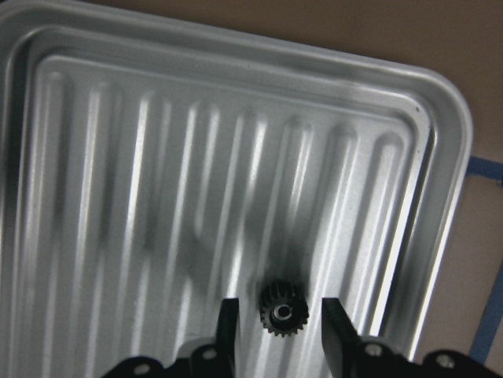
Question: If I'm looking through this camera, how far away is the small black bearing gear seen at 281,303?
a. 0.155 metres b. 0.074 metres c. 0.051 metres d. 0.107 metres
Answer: a

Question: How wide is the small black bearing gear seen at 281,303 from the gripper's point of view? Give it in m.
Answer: 0.020 metres

